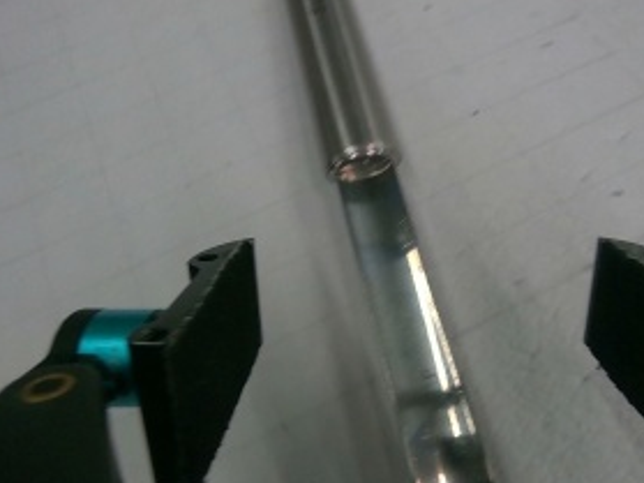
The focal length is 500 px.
Relative to the point at x=405, y=151, how far back does the point at x=3, y=33 sit in cm?
Answer: roughly 5.0cm
In terms of distance from the camera, does the point at x=301, y=424 exceed the point at x=1, y=45?
Answer: no
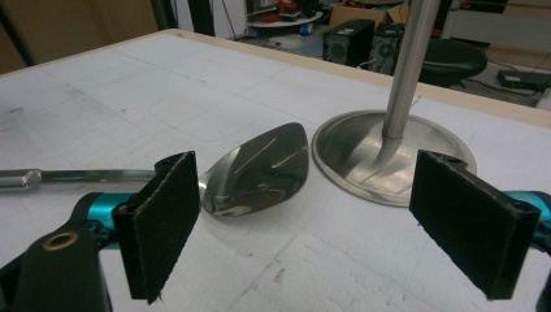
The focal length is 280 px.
Relative to the point at x=113, y=241, how far back does the point at x=415, y=103 sit in cm?
Answer: roughly 27.1cm
In terms of distance from the camera, does the point at x=519, y=20 exceed the point at x=404, y=72?
Answer: yes
